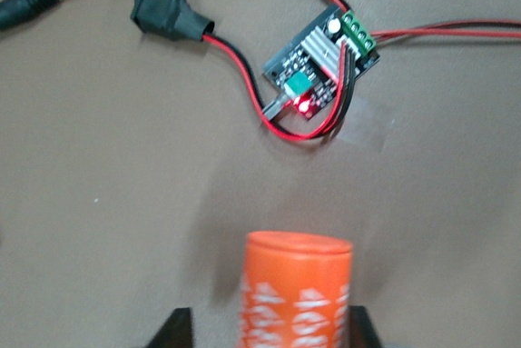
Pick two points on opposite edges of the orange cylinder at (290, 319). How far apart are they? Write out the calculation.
Real span ≈ 4.1 cm
Edge pixels: (239, 315), (344, 324)
Span in the image = √((344 - 239)² + (324 - 315)²) = 105 px
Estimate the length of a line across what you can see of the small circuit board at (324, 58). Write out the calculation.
Real span ≈ 6.2 cm
Edge pixels: (264, 110), (362, 26)
Span in the image = √((362 - 264)² + (110 - 26)²) = 129 px
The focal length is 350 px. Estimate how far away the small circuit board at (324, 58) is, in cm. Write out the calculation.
Distance = focal length · real span / span in the image = 350 · 6.2 / 129 = 16.8 cm
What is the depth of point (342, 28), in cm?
16.7
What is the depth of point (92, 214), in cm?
17.5
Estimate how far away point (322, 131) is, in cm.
16.7
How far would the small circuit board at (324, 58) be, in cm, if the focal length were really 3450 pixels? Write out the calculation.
Distance = focal length · real span / span in the image = 3450 · 6.2 / 129 = 165.8 cm
